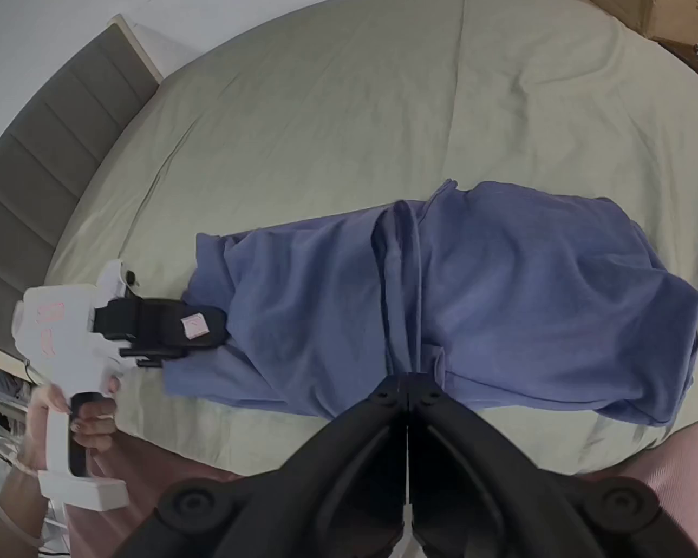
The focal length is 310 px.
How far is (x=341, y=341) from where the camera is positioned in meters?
0.190

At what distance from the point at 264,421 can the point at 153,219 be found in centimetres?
35.7

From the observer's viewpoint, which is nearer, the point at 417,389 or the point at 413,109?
the point at 417,389

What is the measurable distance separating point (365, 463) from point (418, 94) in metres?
0.381

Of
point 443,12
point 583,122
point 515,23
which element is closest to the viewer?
point 583,122

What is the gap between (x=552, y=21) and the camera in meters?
0.330

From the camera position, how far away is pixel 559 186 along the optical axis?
0.214m

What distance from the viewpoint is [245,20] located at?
0.806 metres

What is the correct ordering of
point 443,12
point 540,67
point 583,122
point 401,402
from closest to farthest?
point 401,402
point 583,122
point 540,67
point 443,12

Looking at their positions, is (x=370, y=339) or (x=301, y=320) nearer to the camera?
(x=370, y=339)

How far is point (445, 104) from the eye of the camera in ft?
0.987

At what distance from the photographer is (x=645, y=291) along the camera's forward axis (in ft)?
0.402

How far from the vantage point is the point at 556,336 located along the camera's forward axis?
0.472 feet

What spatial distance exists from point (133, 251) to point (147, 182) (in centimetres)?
16.6

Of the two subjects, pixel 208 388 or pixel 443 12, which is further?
pixel 443 12

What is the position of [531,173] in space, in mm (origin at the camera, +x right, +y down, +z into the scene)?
(161, -94, 229)

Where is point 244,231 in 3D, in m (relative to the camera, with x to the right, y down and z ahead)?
(-0.113, -0.049, 0.318)

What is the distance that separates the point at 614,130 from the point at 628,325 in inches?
9.32

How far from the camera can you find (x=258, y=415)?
8.83 inches

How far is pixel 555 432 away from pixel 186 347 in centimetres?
27.9

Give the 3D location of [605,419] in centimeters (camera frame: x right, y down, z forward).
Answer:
(16.1, 9.9, 14.0)

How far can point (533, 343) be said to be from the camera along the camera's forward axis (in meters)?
0.149

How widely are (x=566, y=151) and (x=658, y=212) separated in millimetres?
108
